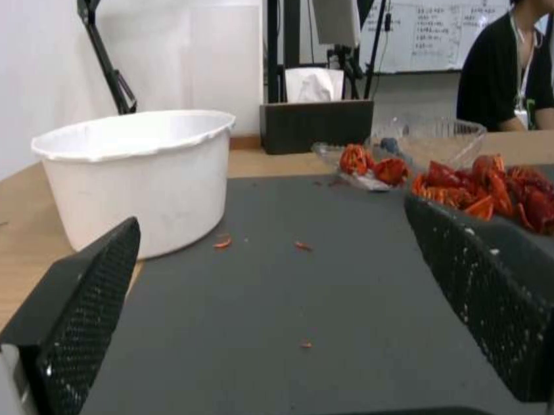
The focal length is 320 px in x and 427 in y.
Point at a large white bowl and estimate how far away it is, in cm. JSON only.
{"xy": [138, 172], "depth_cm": 29.2}
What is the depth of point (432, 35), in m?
2.407
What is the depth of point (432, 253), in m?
0.104
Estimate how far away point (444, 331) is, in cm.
23.0
